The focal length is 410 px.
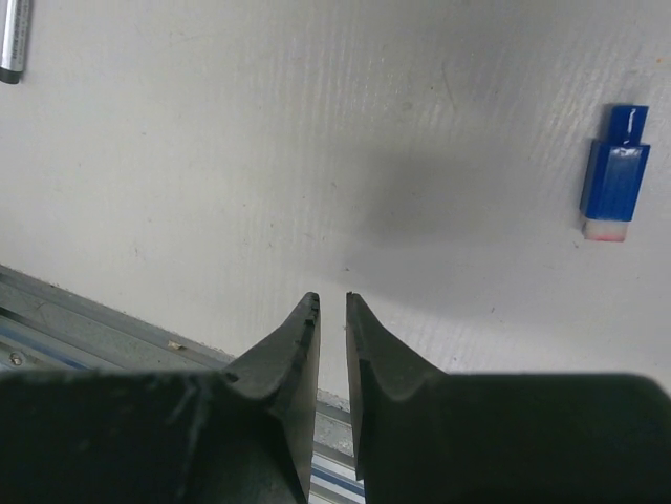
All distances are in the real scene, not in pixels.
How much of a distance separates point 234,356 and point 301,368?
144mm

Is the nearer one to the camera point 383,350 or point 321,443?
point 383,350

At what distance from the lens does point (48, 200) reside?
221mm

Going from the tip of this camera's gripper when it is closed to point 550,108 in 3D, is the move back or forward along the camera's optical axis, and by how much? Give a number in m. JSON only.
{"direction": "back", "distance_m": 0.021}

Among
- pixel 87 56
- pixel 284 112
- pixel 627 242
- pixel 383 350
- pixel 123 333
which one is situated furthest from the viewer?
pixel 123 333

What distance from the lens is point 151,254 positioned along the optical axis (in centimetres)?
21.0

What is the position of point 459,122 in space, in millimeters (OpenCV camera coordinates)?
(42, -45, 139)

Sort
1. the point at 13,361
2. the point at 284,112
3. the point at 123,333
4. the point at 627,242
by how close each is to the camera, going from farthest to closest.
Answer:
the point at 13,361 > the point at 123,333 > the point at 284,112 > the point at 627,242

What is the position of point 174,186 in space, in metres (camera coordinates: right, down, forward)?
(-0.076, -0.032, 0.189)

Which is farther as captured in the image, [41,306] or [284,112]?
[41,306]

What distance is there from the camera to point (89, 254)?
0.741 feet

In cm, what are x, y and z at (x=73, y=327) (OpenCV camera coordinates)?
(-16.9, 4.6, 25.9)

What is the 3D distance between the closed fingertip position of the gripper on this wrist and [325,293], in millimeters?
33

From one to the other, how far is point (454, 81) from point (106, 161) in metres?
0.17

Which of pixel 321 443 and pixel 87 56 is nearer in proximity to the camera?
pixel 87 56

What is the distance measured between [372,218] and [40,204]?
19.0cm

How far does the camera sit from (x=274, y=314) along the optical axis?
0.20 metres

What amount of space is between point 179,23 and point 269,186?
7.2 cm

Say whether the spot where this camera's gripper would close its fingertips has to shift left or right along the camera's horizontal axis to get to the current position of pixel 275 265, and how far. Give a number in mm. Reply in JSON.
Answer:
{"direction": "left", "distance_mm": 27}

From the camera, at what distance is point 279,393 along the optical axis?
2.45 inches

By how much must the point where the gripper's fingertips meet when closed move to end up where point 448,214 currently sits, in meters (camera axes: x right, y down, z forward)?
(0.043, -0.032, 0.002)

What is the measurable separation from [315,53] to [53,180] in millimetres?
161

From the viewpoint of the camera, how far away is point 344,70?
0.478 feet

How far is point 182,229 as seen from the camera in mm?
197

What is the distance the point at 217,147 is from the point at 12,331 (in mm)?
233

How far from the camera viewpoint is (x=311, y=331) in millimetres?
108

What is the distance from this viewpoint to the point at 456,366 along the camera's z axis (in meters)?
0.17
